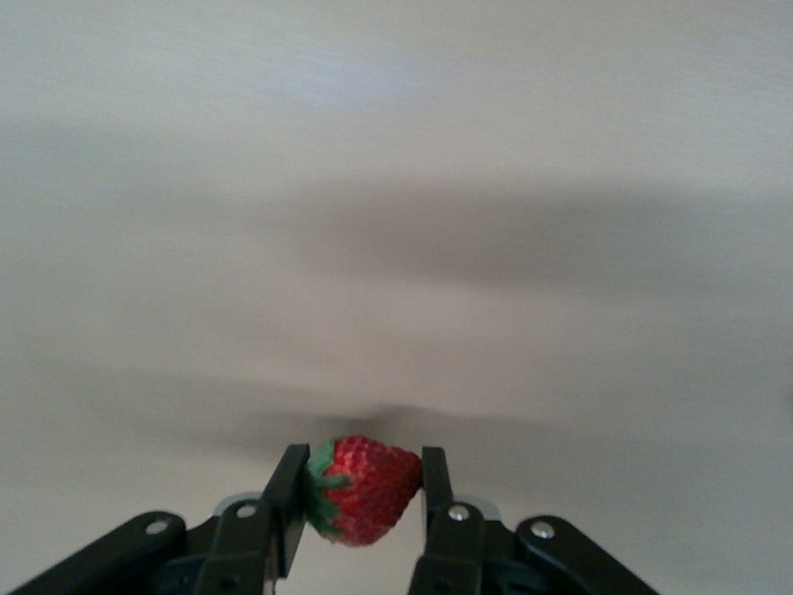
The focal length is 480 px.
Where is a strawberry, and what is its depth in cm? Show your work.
Pixel: (362, 482)
Edge pixels: (341, 542), (375, 440)
Size in pixels = sqrt((375 - 341)^2 + (542 - 440)^2) = 108 px
Actual size: about 3.0 cm
Distance = focal length * actual size / size in pixels = 480 * 3.0 / 108 = 13.3 cm
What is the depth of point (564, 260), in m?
0.158
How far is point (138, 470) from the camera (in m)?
0.193
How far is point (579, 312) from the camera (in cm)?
16.3
